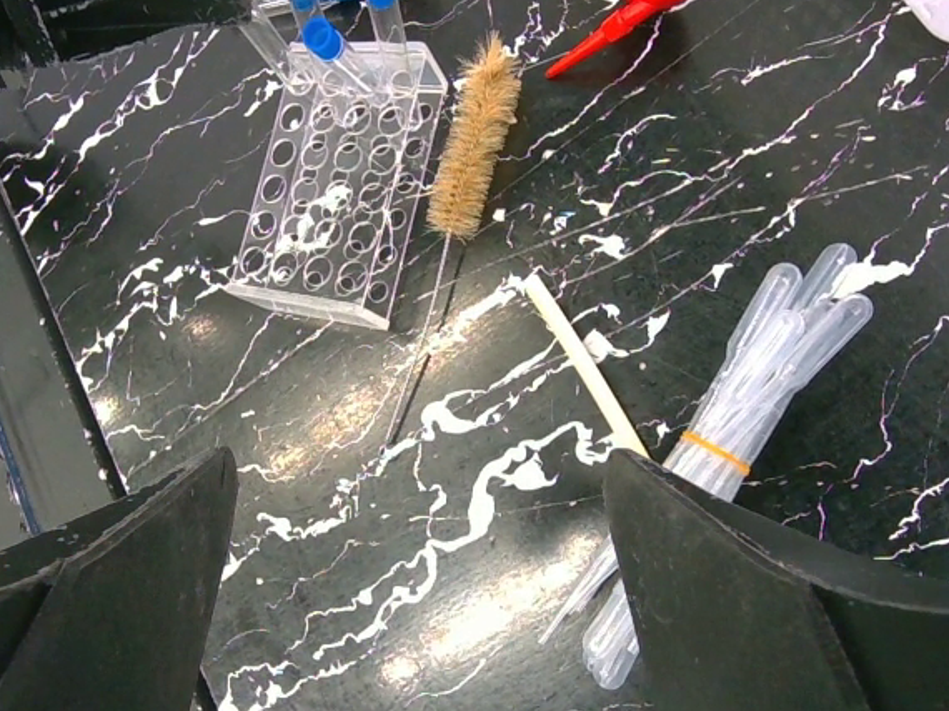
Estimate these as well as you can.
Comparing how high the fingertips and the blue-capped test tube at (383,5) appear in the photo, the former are lower.
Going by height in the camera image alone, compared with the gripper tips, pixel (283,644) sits lower.
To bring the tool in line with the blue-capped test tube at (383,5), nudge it left.
